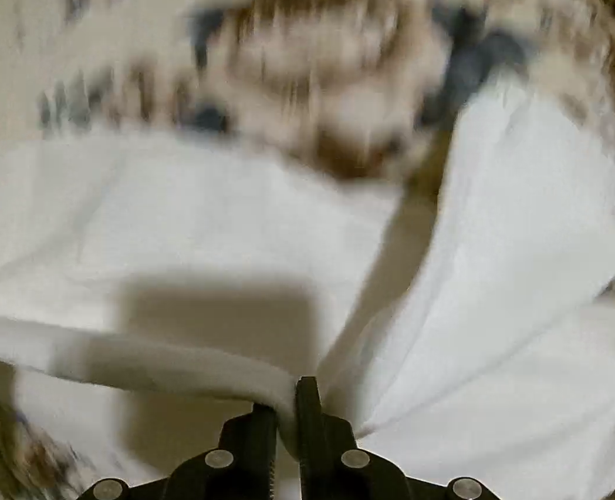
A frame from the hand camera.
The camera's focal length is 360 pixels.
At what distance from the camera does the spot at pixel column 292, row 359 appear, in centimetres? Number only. 15.6
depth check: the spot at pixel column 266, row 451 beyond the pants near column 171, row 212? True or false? False.
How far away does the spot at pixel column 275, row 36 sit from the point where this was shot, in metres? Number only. 0.183
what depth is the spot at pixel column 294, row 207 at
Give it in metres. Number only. 0.166
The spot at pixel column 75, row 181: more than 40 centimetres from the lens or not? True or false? False.
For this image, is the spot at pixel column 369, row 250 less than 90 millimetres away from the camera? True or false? False.
